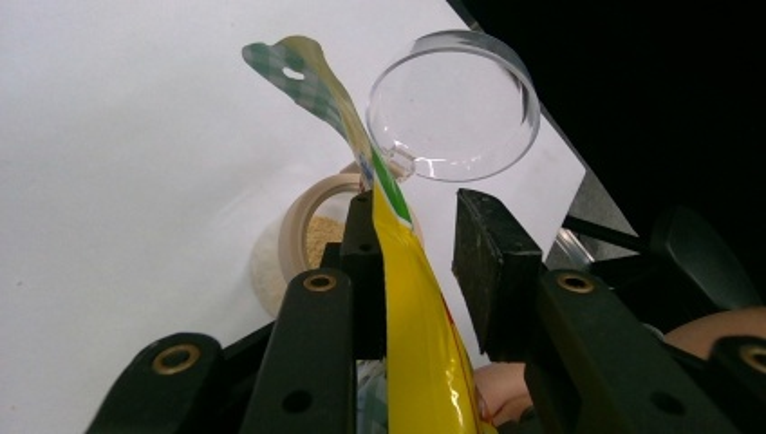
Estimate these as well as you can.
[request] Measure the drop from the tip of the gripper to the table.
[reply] 18cm
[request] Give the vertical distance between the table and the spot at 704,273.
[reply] 9cm
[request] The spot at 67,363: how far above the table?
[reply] 0cm
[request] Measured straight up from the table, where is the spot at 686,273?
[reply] 9cm
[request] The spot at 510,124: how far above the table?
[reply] 16cm
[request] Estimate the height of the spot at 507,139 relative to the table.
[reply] 15cm
